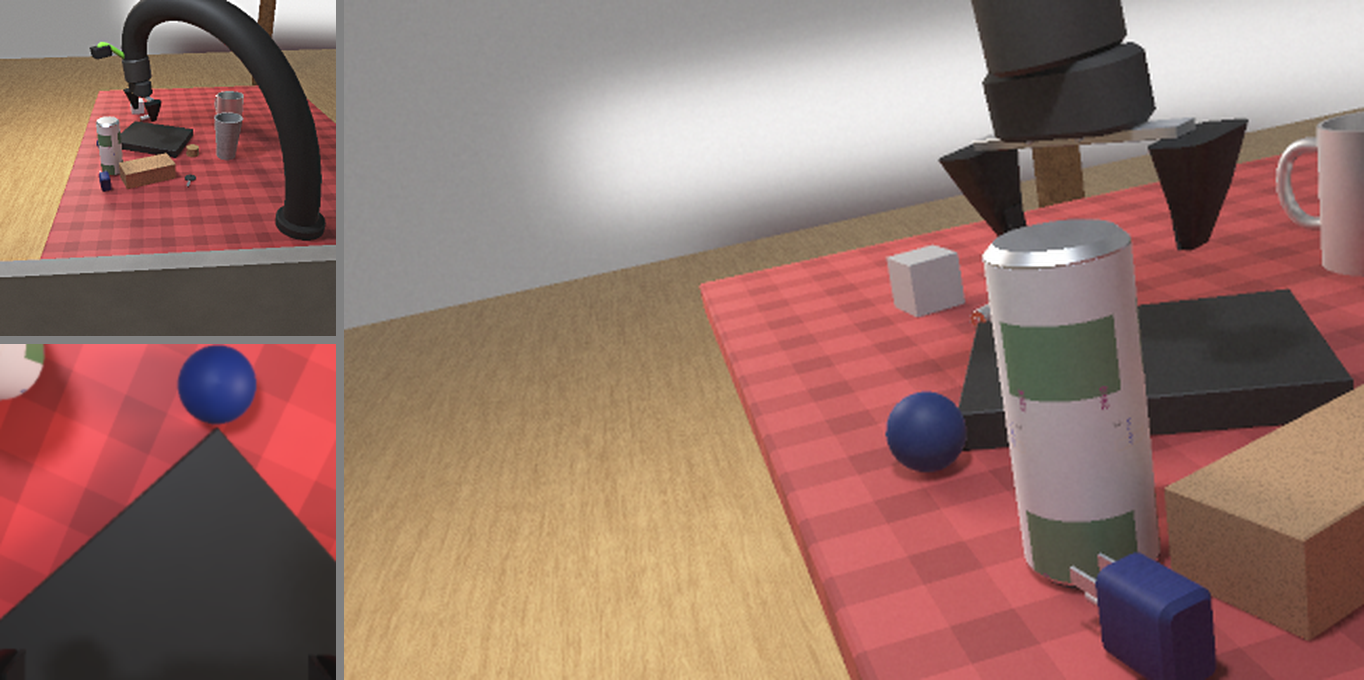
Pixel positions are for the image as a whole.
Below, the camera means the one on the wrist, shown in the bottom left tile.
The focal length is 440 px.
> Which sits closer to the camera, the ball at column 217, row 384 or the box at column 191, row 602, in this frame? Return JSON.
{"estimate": "ball"}
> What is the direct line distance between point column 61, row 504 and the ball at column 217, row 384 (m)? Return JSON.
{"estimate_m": 0.12}
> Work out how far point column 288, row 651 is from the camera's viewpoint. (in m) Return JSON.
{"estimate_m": 0.24}
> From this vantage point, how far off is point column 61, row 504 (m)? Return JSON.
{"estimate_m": 0.26}
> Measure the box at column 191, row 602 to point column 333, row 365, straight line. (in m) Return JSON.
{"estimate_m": 0.15}
